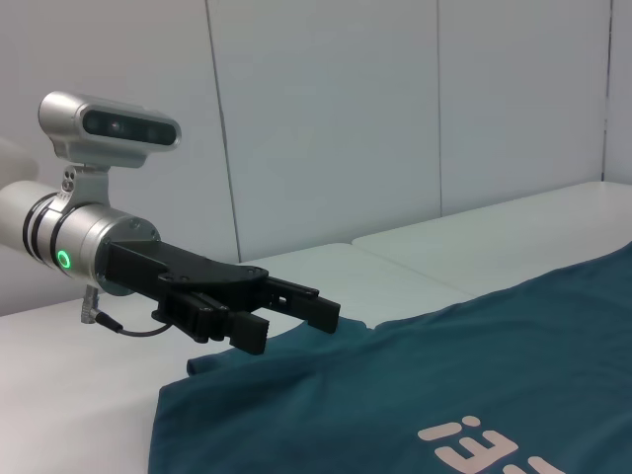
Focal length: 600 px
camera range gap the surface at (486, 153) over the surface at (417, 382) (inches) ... 23.1
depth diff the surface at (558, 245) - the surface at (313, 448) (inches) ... 16.4
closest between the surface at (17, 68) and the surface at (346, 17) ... surface at (17, 68)
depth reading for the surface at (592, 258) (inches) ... 31.3
